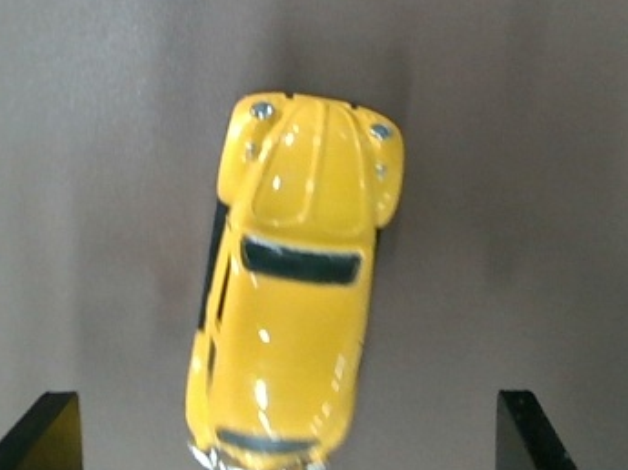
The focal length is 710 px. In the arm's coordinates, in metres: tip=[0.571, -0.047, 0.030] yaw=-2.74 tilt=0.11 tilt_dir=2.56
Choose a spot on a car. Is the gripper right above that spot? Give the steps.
Car: at (288, 290)
Spot straight below the gripper: (290, 385)
Error right in the image ≈ 0.001 m
Error up in the image ≈ 0.025 m
Image right, in the arm's axes = (cos(yaw), sin(yaw)) = (cos(-2.74), sin(-2.74)) = (-0.920, -0.391)
Image up, in the arm's axes = (-sin(yaw), cos(yaw)) = (0.391, -0.920)
Move = error right × image right + error up × image up = 0.001 × (-0.920, -0.391) + 0.025 × (0.391, -0.920) = (0.009, -0.023) m
Target = tip + move = (0.571, -0.047) + (0.009, -0.023) = (0.580, -0.070) m
Distance to move = √(0.009² + (-0.023)²) = 0.025 m
Lined up (within 0.02 m)? 0.025 ≥ 0.02, so no
